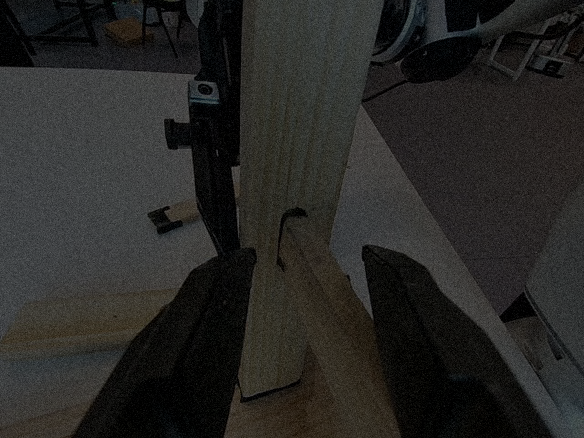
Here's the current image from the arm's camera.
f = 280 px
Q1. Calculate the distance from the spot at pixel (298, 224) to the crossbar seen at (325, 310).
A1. 3.8 cm.

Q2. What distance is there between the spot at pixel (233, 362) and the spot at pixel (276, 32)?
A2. 10.1 cm.

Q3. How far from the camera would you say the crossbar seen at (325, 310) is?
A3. 9.1 cm.

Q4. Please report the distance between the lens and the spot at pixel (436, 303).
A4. 6.4 cm.

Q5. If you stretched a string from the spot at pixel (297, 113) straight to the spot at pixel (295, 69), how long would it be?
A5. 1.4 cm.

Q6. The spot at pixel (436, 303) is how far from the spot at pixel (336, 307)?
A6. 3.1 cm.

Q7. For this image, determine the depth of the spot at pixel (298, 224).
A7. 11.3 cm.

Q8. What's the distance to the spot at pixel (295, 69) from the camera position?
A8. 9.4 cm.

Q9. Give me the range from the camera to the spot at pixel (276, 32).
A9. 8.8 cm.

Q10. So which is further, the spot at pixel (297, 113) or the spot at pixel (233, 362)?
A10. The spot at pixel (297, 113).

